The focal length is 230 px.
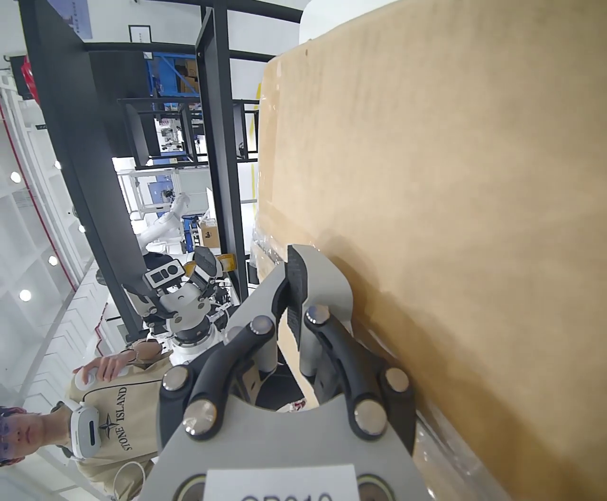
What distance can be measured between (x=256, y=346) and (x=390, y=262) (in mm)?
57

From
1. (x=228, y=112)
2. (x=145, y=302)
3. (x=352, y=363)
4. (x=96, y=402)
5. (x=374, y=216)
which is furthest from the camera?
(x=96, y=402)

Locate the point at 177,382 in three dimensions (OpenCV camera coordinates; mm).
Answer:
(-36, 39, 67)

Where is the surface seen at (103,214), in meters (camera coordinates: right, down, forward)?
(-0.459, -0.082, 0.523)

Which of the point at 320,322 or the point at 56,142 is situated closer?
the point at 320,322

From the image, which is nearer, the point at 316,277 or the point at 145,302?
the point at 316,277

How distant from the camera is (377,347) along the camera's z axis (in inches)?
4.02

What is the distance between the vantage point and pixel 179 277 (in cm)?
38.4

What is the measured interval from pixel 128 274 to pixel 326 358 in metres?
0.723

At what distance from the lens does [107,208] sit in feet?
1.824

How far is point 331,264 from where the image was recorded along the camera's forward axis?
0.335ft

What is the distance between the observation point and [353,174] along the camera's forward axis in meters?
0.096

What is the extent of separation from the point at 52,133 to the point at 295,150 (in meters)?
0.535

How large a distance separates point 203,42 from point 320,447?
793 mm

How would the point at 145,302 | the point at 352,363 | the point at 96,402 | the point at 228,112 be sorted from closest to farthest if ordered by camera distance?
the point at 352,363 < the point at 145,302 < the point at 228,112 < the point at 96,402

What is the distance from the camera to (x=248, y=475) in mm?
46

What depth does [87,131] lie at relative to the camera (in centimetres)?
49.5

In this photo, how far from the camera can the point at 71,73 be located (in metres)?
0.429

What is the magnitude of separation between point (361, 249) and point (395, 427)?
6.1 cm

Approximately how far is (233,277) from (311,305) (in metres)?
0.752

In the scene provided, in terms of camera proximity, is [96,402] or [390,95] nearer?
[390,95]

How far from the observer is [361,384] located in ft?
0.206

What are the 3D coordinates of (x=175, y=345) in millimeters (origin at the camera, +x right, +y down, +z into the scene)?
(-211, 164, 389)
